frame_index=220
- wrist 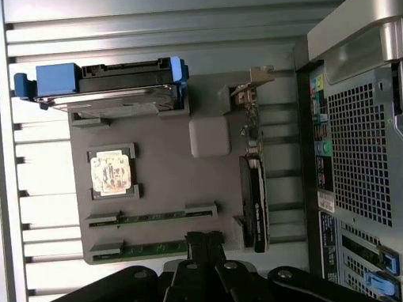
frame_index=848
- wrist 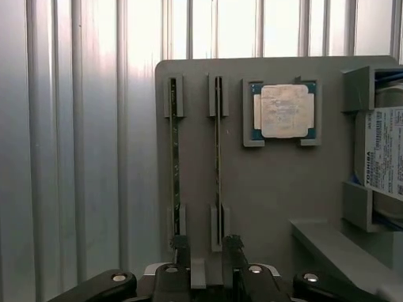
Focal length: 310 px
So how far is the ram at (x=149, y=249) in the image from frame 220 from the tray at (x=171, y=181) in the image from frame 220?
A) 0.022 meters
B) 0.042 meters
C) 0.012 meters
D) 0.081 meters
D

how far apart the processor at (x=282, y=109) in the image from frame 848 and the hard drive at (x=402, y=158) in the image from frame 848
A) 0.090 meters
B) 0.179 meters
A

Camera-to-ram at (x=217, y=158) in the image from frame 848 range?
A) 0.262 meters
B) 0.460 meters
A

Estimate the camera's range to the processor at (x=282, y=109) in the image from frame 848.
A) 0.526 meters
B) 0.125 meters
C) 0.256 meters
C

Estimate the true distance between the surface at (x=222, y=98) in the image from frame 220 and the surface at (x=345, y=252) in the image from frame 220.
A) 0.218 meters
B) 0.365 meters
A

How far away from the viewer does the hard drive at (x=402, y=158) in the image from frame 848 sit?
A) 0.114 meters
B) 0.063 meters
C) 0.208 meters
C

